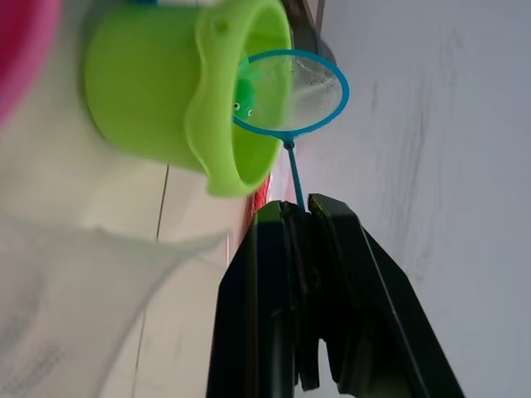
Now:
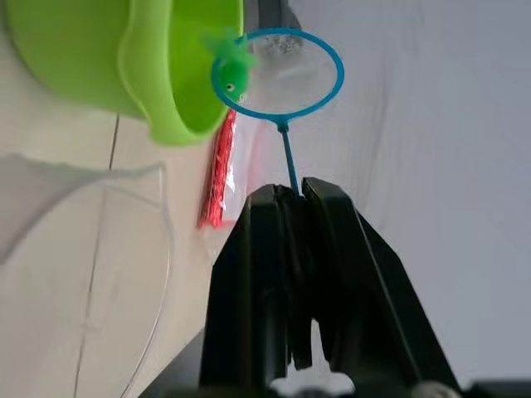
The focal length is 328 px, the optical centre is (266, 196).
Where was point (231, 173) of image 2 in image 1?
hidden
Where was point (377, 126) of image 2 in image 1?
[414, 152]
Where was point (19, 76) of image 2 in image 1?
[89, 135]
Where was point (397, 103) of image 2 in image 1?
[434, 128]
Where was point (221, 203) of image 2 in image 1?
hidden
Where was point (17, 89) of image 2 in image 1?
[87, 146]
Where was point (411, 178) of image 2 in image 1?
[453, 205]
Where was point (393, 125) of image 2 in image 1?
[432, 151]
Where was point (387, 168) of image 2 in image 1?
[427, 195]
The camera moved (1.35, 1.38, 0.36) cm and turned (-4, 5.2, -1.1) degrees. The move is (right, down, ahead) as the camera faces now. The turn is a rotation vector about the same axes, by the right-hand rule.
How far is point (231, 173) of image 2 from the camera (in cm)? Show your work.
In image 1: hidden, so can't triangulate
Depth ≈ 49.0 cm
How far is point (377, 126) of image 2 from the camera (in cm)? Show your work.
In image 1: (414, 152)
Lens distortion: small
With the camera's turn undone = (414, 152) rotated by (4, -5.2, 1.1) degrees = (382, 133)
Shift in y = 133 - 126 = 7 px, too small to triangulate
Depth ≈ 64.7 cm
